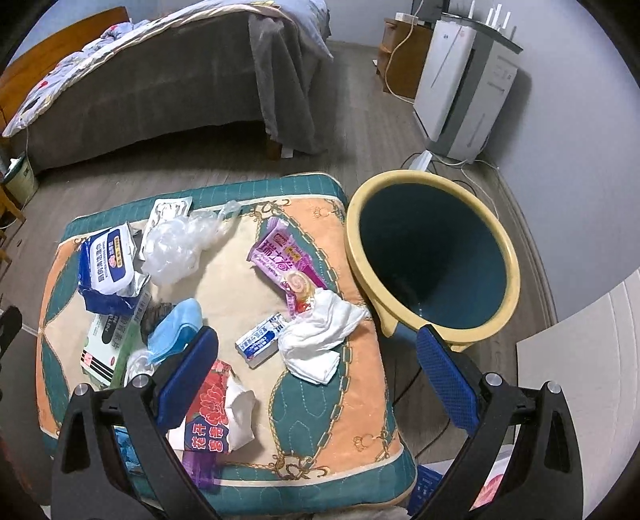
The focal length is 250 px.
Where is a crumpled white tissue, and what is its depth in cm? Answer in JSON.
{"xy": [320, 332], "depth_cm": 21.8}
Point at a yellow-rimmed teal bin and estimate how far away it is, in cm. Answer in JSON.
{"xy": [432, 256], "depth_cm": 43.7}
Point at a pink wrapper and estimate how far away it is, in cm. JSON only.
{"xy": [284, 262], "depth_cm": 25.4}
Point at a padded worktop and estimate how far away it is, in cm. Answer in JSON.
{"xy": [360, 404], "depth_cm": 20.0}
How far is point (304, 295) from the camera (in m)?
0.238
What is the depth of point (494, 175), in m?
0.756
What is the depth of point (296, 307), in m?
0.232
